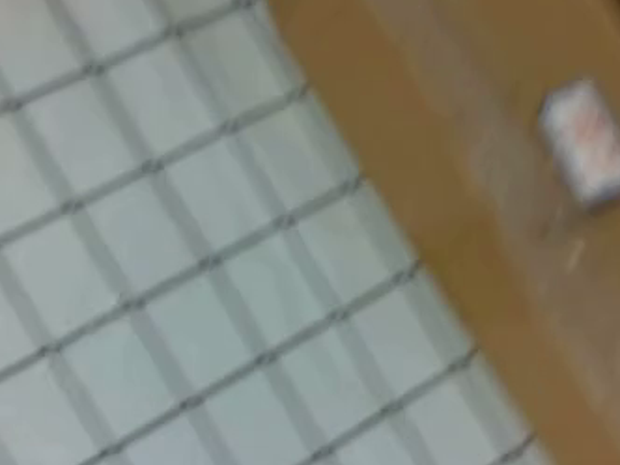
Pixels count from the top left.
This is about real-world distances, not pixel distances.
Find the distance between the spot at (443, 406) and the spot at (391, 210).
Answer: 3.6 inches
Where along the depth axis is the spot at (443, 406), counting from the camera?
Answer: 20.0 inches
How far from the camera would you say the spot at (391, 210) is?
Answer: 20.4 inches
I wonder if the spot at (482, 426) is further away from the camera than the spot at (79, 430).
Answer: Yes
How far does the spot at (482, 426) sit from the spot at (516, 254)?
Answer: 4.0 inches
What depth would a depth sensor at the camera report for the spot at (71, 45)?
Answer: 18.8 inches
